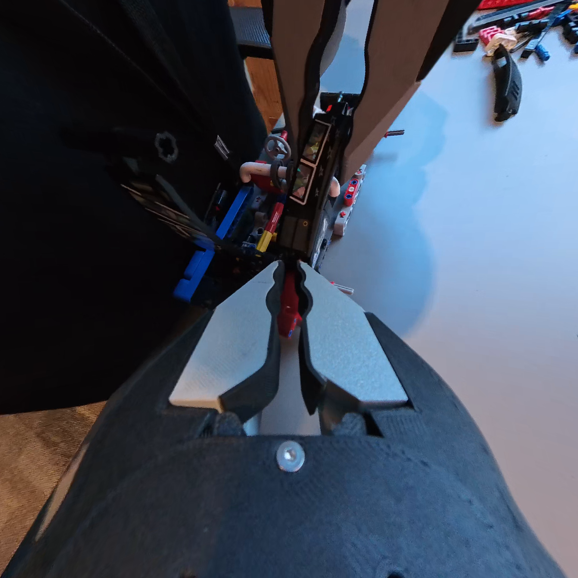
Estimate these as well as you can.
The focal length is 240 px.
Input: Tell me the distance from the viewpoint to the spot at pixel (x=153, y=217).
Output: 19 cm
Input: Give the depth of the spot at pixel (x=294, y=174) relative to the camera.
Output: 14 cm
Input: Range to the spot at pixel (x=242, y=10)?
Output: 41 cm
Input: What's the distance to the spot at pixel (x=159, y=3) from the camera position?
Output: 13 cm
Input: What's the depth of the spot at pixel (x=396, y=160) in this frame?
Output: 24 cm
Input: What's the length of the vector from the spot at pixel (x=227, y=302) to the spot at pixel (x=294, y=174)?
Output: 9 cm
Input: i need the depth for the spot at pixel (x=227, y=302)
Output: 10 cm
Input: the spot at pixel (x=82, y=92) further than 5 cm from cam
Return a boolean.
Output: true
